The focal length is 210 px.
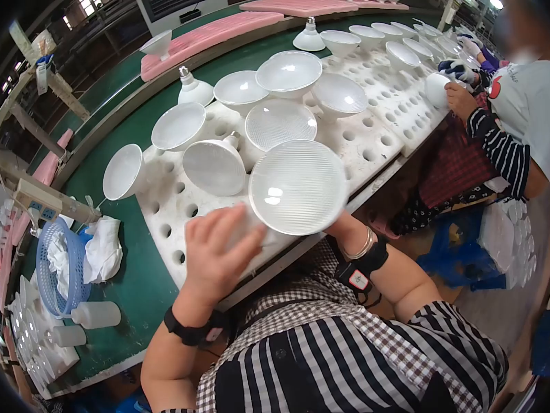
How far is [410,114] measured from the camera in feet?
1.41

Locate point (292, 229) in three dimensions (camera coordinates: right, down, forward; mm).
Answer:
(21, 27, 242)

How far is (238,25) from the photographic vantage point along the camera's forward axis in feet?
1.70

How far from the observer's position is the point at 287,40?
0.60 m

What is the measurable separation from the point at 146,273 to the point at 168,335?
194 millimetres

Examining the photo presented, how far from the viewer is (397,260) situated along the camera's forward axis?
29.6cm

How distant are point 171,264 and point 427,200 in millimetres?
782

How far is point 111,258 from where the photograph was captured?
1.150 feet

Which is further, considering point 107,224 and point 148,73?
point 148,73

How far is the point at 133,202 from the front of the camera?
44.0cm

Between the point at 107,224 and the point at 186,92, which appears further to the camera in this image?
the point at 186,92

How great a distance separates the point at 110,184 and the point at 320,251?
54.6 cm

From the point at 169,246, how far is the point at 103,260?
18.3cm

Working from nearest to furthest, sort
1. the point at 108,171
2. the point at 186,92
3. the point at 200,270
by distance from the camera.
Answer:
1. the point at 200,270
2. the point at 108,171
3. the point at 186,92

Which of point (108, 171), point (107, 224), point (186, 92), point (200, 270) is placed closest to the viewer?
point (200, 270)

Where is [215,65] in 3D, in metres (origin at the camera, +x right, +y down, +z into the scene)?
(-0.202, -0.473, 0.574)

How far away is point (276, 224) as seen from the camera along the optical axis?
0.817 feet

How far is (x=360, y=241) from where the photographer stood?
12.02 inches

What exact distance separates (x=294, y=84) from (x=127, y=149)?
0.34 metres

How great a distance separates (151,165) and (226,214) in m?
0.29

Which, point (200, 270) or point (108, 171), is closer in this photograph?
point (200, 270)

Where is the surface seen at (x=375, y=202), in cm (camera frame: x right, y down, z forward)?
(61.0, -2.2, 118.0)

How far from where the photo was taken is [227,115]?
44.4 cm
